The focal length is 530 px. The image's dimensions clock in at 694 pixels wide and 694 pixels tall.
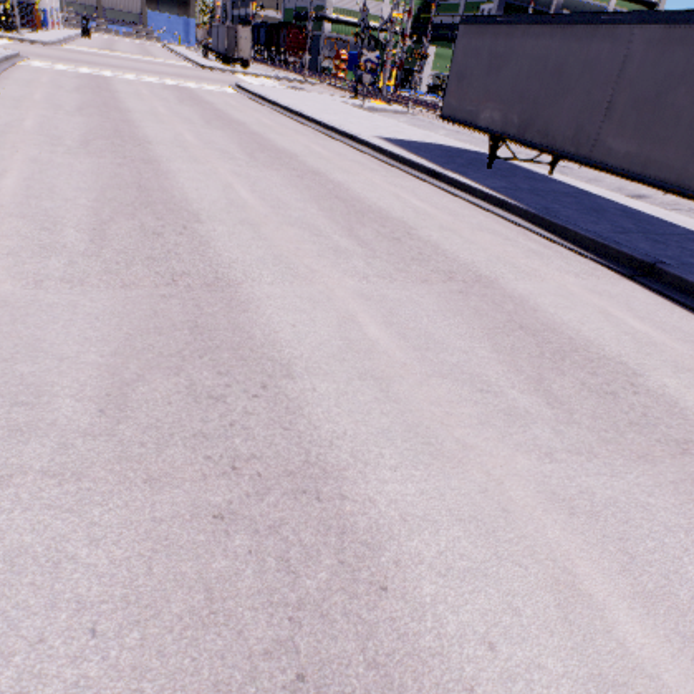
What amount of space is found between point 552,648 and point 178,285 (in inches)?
198

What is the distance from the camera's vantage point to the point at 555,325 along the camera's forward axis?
258 inches

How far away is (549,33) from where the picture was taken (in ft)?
44.2

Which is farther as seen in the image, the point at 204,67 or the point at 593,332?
the point at 204,67

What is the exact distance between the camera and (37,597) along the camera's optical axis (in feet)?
8.07

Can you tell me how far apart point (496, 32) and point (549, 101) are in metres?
3.55

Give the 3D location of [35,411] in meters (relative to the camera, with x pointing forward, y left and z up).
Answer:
(3.71, 2.18, -0.47)

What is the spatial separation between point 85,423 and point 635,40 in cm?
1243

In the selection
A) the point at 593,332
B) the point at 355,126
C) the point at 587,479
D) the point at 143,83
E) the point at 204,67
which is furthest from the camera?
the point at 204,67

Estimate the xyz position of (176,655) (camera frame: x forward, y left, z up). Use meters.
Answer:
(2.29, 0.77, -1.40)

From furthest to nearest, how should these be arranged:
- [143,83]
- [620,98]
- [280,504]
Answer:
[143,83], [620,98], [280,504]

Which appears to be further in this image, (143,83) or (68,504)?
(143,83)

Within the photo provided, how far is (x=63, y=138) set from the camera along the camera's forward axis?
489 inches

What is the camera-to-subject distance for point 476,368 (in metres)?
5.24

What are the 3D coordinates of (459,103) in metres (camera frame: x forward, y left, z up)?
(17.33, -3.54, 7.53)

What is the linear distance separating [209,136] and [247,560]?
593 inches

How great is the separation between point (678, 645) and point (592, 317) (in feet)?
16.3

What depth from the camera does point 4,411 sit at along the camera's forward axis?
3.66 m

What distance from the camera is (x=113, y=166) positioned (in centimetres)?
1069

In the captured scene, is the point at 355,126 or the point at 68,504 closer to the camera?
the point at 68,504

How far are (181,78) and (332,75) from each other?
44.4 meters

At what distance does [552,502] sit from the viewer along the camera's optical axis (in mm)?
3587

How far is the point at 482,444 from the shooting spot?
161 inches
